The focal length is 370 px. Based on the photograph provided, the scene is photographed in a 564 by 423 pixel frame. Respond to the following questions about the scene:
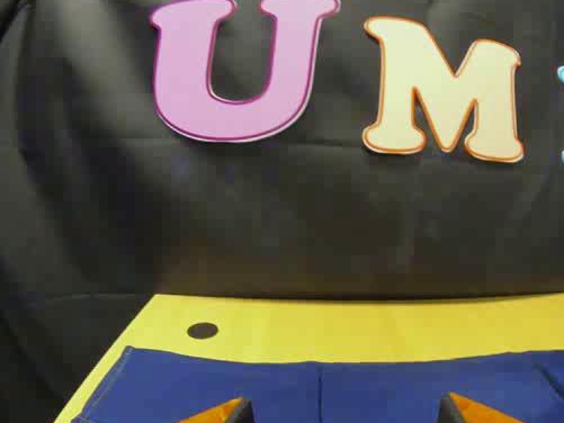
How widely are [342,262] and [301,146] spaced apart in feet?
0.777

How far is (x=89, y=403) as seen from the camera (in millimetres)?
347

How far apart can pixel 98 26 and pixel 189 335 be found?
64.8cm

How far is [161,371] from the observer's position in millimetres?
427

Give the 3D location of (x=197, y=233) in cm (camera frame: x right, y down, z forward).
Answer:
(-14.7, 4.0, 61.0)

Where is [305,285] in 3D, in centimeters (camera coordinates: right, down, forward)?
(4.0, 14.9, 62.9)

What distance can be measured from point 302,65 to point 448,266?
1.587 feet

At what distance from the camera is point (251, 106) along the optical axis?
556 mm

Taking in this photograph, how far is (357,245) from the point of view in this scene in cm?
60.6

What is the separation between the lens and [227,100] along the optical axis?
0.555 m

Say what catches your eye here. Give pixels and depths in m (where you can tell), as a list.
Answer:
- black cloth wall (329, 201): 0.591 m
- yellow table (408, 320)

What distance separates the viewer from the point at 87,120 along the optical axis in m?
0.565

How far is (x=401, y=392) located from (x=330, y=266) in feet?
0.926

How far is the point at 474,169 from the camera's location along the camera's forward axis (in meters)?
0.571

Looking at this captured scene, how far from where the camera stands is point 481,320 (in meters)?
0.574

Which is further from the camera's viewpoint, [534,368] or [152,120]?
[152,120]
